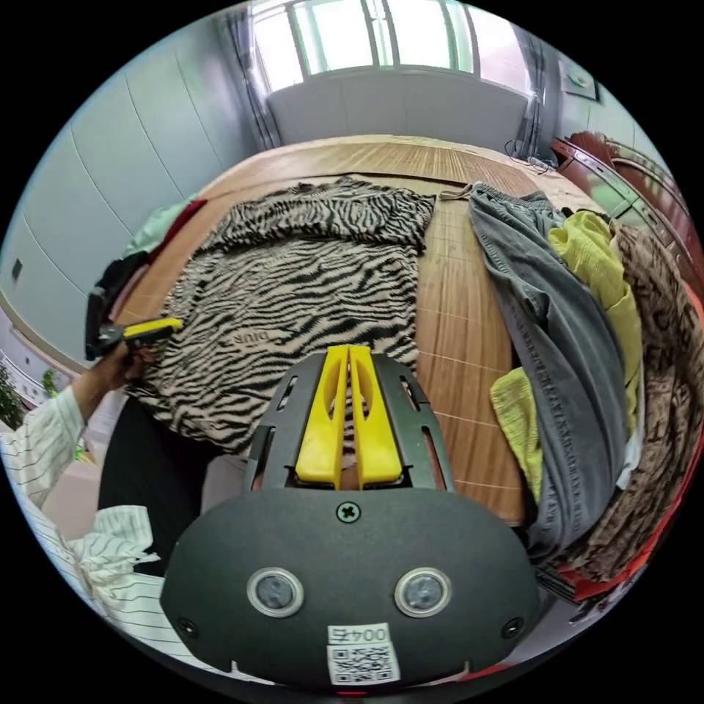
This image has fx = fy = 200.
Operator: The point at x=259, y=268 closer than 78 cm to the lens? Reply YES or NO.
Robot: YES
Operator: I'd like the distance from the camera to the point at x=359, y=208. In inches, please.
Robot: 14.9 in
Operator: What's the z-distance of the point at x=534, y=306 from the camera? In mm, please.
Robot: 176 mm
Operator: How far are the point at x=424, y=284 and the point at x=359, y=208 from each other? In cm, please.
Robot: 24.8 cm
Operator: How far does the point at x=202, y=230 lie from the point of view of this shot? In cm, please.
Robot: 49.3 cm
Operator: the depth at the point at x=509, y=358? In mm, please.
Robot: 223 mm
